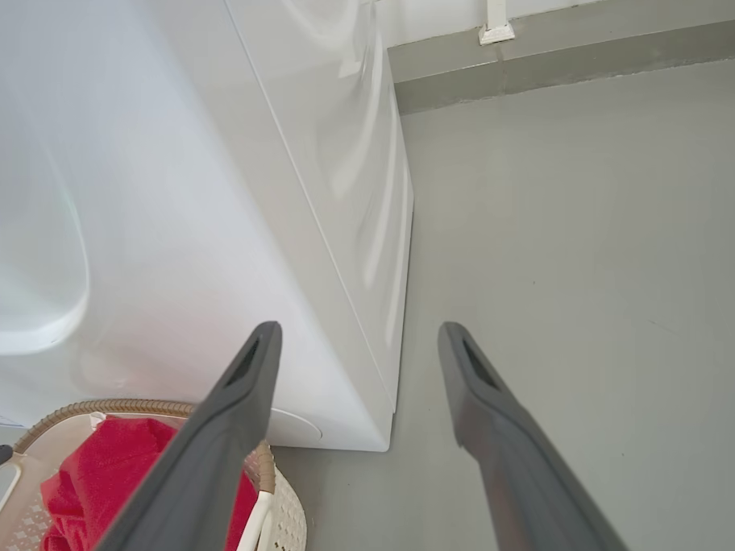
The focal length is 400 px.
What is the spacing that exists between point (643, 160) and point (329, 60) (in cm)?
62.5

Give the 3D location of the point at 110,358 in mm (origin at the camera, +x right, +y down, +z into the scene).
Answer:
(-218, 70, 316)

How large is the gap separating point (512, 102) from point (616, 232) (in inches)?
18.82

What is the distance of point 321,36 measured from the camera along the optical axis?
29.5cm

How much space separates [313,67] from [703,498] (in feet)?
1.611

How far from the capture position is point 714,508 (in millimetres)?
341

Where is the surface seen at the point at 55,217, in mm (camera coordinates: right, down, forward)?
(-189, -35, 228)

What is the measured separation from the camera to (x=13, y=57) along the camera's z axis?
14.3cm

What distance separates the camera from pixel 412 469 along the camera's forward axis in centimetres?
42.1

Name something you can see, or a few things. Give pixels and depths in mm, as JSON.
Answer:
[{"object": "washing machine", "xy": [331, 140], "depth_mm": 300}]

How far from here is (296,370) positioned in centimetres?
29.5

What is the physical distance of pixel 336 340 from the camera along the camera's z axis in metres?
0.283

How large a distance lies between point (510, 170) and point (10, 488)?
2.788 ft

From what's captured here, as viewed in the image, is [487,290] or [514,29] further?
[514,29]

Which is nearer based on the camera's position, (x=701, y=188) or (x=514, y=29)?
(x=701, y=188)

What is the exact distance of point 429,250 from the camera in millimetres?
655

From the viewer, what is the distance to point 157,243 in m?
0.209

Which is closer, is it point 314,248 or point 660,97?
point 314,248
